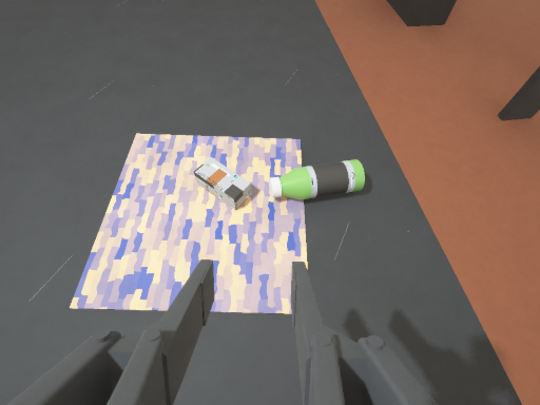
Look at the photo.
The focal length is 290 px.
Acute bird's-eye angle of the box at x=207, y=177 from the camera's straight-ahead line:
55 deg
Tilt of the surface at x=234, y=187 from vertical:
90 deg
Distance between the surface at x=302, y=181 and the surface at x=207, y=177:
14.0 centimeters
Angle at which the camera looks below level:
57 deg
